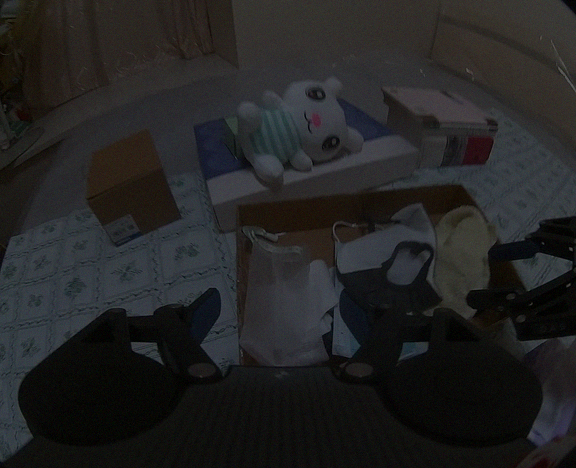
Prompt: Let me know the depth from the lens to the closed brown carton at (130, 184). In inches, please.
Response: approximately 12.5 inches

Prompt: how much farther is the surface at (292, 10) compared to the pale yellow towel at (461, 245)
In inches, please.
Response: approximately 24.3 inches

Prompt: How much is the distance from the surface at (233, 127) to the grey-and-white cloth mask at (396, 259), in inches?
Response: approximately 11.7 inches

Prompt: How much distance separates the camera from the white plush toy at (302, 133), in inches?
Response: approximately 13.3 inches

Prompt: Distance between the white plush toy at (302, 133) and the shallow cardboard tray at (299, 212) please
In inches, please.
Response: approximately 4.1 inches

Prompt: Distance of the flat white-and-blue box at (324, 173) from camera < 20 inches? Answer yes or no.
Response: yes

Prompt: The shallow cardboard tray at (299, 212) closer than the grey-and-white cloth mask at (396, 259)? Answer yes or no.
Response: no

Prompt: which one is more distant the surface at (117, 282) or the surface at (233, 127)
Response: the surface at (233, 127)

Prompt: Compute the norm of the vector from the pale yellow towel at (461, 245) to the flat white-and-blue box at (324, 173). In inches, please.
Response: approximately 8.1 inches

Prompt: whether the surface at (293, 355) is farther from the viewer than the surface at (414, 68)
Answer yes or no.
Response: no

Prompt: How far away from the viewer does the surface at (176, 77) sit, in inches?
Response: approximately 40.7 inches

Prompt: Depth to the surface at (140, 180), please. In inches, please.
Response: approximately 12.7 inches

